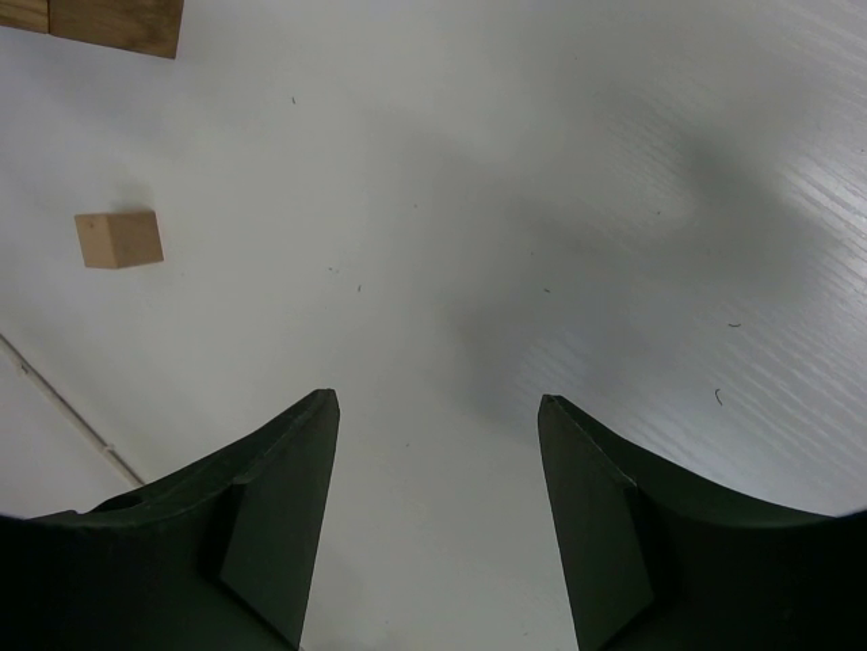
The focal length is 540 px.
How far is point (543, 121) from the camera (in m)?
0.196
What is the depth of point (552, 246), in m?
0.208
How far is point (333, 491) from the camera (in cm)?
30.3
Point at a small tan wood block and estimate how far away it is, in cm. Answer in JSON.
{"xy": [118, 240], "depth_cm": 29.0}
